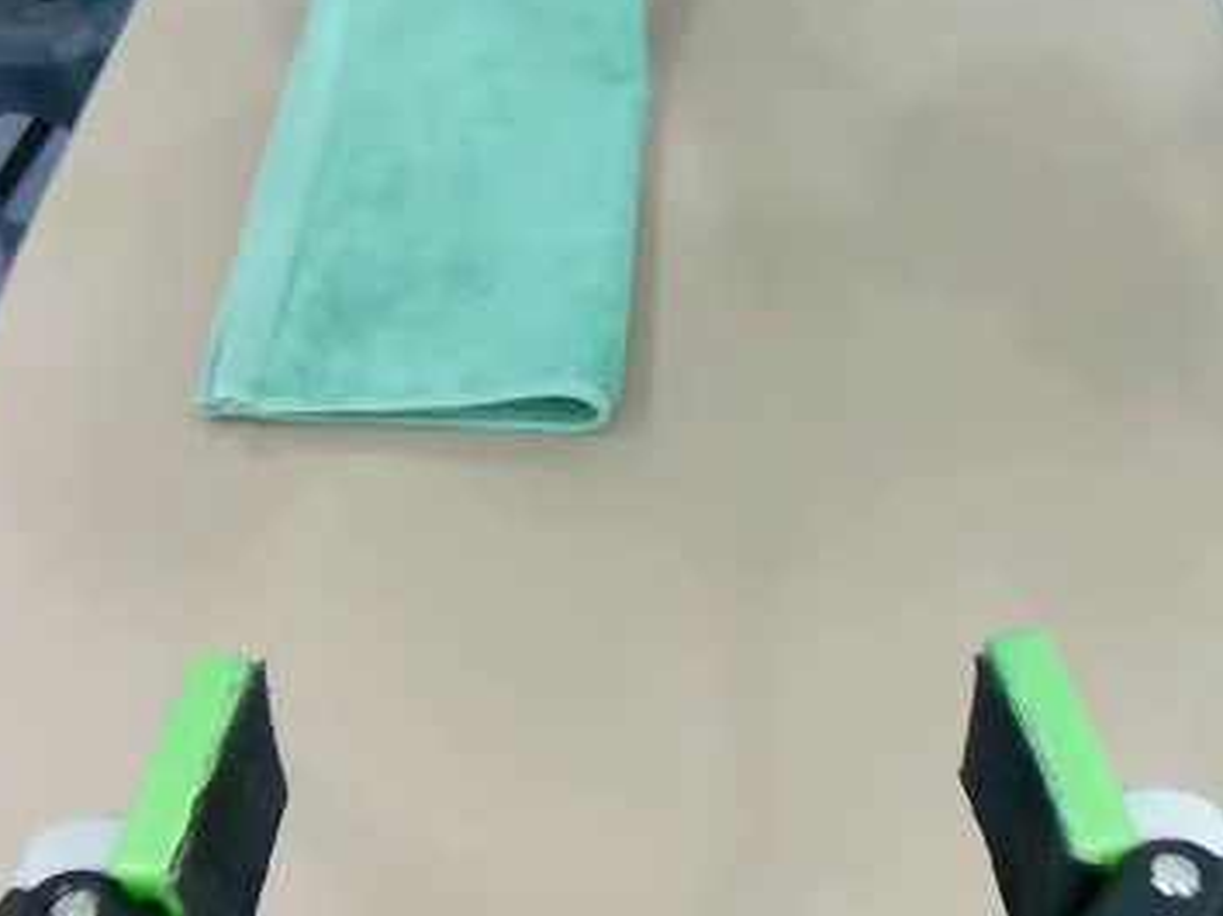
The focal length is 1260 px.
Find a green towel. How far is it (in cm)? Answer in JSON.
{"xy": [450, 105], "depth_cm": 58.0}
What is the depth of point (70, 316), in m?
0.52
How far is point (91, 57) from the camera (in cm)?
130.7
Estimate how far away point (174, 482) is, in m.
0.47
